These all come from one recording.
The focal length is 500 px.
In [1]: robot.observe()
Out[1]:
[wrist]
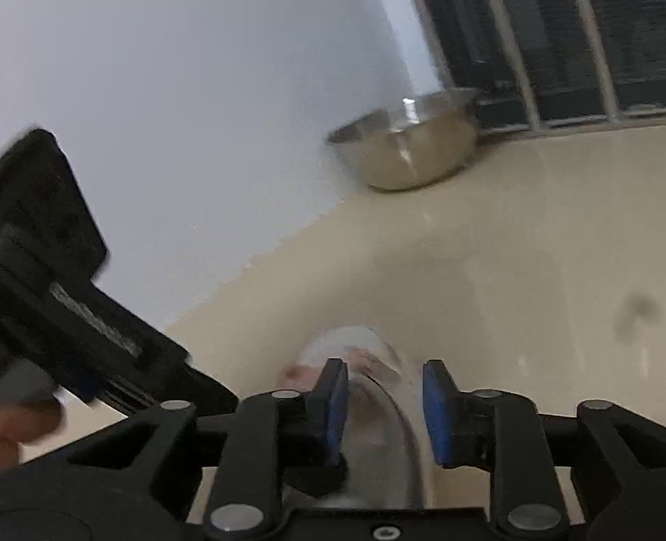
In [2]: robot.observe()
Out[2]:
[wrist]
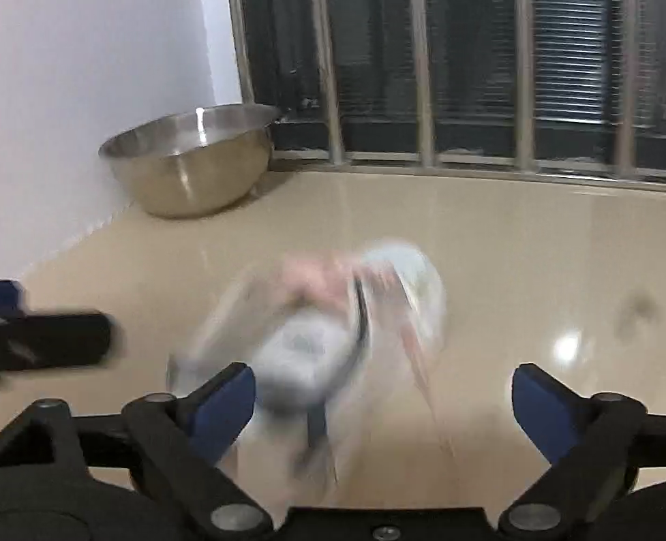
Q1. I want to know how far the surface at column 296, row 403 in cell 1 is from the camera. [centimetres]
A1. roughly 9.3 cm

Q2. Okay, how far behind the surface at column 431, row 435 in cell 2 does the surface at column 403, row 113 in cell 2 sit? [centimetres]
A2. roughly 38.4 cm

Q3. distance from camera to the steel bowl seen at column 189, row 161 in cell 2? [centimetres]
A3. roughly 54.1 cm

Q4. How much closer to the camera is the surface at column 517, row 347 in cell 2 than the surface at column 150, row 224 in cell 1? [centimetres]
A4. 25.7 cm

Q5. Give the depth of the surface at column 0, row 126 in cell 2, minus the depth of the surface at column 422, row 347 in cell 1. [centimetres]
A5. 12.4 cm

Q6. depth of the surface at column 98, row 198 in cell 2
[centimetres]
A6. roughly 61.5 cm

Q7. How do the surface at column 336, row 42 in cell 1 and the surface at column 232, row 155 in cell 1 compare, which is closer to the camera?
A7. the surface at column 232, row 155 in cell 1

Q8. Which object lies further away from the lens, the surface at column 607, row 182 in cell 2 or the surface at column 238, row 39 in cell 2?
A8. the surface at column 238, row 39 in cell 2

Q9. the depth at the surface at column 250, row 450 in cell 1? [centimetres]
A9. roughly 7.2 cm

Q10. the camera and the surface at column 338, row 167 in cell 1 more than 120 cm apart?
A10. no

